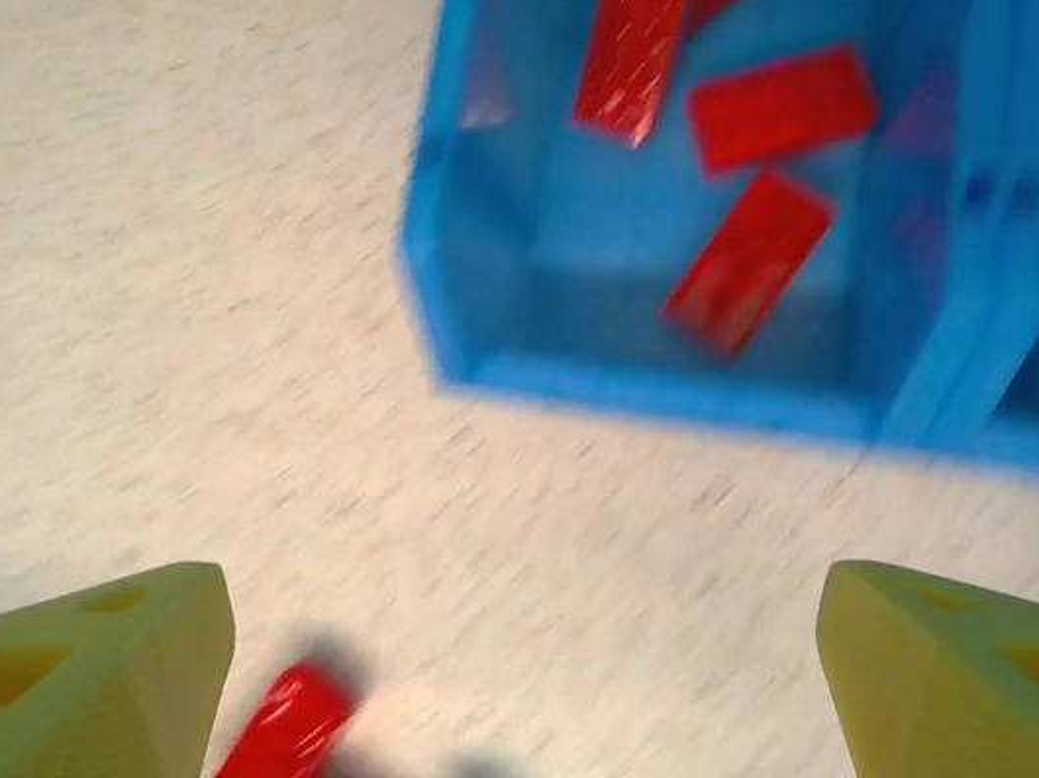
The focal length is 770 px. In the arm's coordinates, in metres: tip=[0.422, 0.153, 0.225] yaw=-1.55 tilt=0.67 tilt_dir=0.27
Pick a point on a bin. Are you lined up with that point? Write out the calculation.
Bin: at (442, 279)
Going straight down, the gripper lands at: (630, 505)
Error right in the image ≈ -0.046 m
Error up in the image ≈ 0.070 m
Image right, in the arm's axes = (cos(yaw), sin(yaw)) = (cos(-1.55), sin(-1.55)) = (0.021, -1.000)
Image up, in the arm's axes = (-sin(yaw), cos(yaw)) = (1.000, 0.021)
Move = error right × image right + error up × image up = -0.046 × (0.021, -1.000) + 0.070 × (1.000, 0.021) = (0.069, 0.047) m
Goal = tip + move = (0.422, 0.153) + (0.069, 0.047) = (0.491, 0.200) m
Length of the move = √(0.069² + 0.047²) = 0.083 m
Lined up (within 0.02 m)? 0.083 ≥ 0.02, so no
